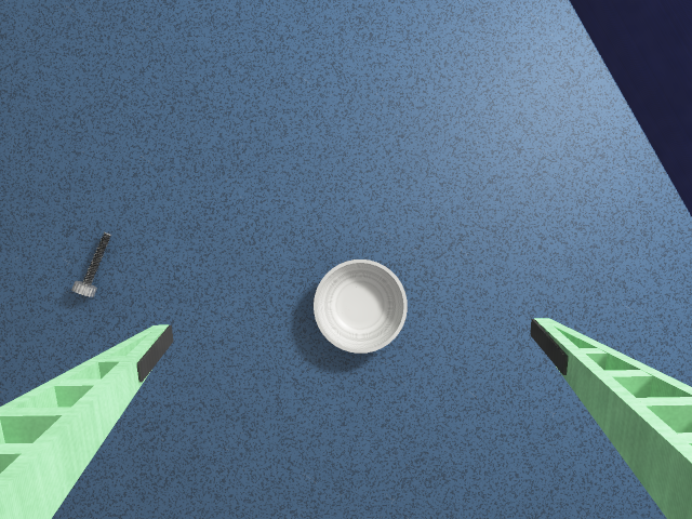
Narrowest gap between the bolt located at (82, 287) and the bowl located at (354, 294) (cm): 19.2
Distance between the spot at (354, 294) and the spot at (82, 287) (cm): 23.8
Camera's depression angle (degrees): 87
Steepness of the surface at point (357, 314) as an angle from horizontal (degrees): 0
